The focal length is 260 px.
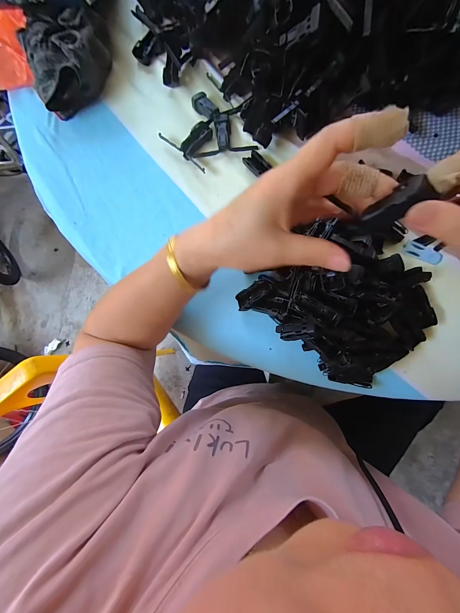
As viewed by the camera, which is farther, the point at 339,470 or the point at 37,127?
the point at 37,127

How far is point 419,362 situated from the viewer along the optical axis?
266mm

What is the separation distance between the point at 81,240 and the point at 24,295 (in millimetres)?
1396

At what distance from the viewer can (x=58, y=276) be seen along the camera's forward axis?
4.672 ft

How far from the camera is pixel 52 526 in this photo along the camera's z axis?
0.143m

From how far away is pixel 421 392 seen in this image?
0.861 feet

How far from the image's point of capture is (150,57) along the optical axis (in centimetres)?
38.3

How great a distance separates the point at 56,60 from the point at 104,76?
5.7 cm

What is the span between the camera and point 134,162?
1.208ft

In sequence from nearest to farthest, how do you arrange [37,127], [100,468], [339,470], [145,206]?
[100,468] → [339,470] → [145,206] → [37,127]

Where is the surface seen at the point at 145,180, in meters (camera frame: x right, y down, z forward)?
(-0.113, -0.169, 0.362)

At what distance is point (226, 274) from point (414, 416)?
51.4cm

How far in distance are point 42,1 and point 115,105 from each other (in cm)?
11.5

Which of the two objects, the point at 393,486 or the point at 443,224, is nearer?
the point at 443,224

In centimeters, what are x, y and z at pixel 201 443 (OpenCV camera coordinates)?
(-2.4, 12.1, 22.1)

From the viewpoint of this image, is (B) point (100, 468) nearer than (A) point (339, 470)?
Yes

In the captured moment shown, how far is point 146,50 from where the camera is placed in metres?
0.378

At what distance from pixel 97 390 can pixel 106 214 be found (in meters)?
0.249

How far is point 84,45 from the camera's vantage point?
34.7 centimetres

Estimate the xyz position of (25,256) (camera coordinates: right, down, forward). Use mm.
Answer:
(-1109, -266, 1481)

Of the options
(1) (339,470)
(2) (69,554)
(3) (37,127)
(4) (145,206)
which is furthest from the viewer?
(3) (37,127)

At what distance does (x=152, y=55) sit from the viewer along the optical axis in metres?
0.382
